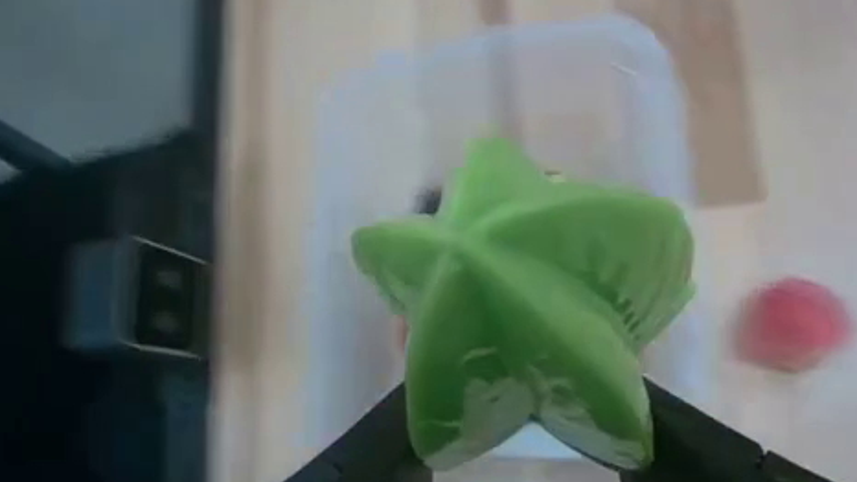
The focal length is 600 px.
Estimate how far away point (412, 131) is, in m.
0.260
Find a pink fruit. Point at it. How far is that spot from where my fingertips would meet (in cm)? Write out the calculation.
Where the fingertips would meet: at (524, 398), depth ≈ 10.9 cm
Pink fruit: at (797, 322), depth ≈ 19.0 cm
Ahead = object depth - fingertip depth = 19.0 - 10.9 = 8.1 cm
Right of the fingertips ≈ 9.5 cm
Down from the fingertips ≈ -1.0 cm
Distance = √(ahead² + right² + down²) = √(8.1² + 9.5² + (-1.0)²) = 12.5 cm
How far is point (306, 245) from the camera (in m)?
0.263
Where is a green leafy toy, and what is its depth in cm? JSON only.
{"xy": [550, 275], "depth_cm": 7.7}
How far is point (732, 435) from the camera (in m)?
0.079
